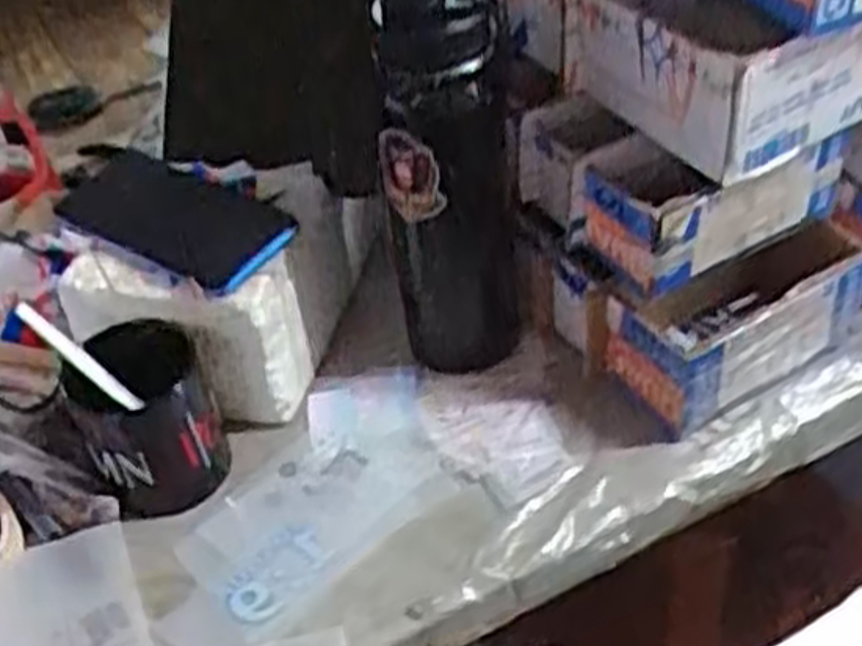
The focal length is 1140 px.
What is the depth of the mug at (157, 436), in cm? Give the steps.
Edge pixels: (113, 326), (183, 512)
Physical size ≈ 12.2 cm
Size in the image = √((183 - 113)² + (512 - 326)²) = 199 px
Distance = focal length × physical size / size in the image = 1140 × 12.2 / 199 = 69.9 cm
